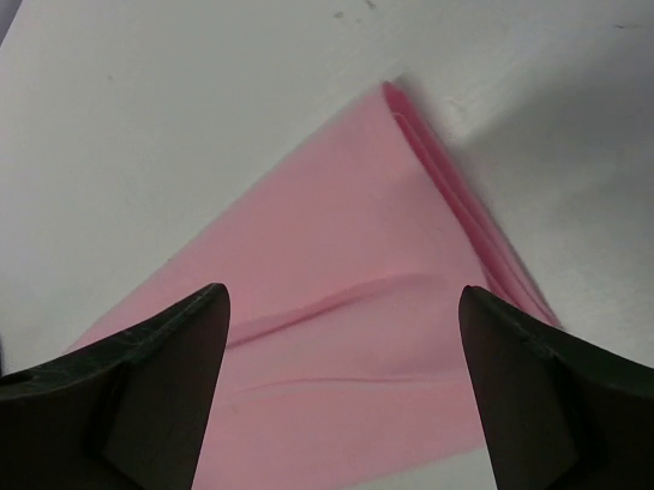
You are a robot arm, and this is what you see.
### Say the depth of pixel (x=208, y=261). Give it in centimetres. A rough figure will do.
Looks like 32 cm.

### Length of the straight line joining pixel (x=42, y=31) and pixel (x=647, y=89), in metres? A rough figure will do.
That's roughly 0.37 m.

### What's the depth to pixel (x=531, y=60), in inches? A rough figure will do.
About 7 in.

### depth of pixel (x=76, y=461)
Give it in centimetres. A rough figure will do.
Around 7 cm.

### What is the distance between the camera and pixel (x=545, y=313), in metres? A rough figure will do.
Estimated at 0.21 m.

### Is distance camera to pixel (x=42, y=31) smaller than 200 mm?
no

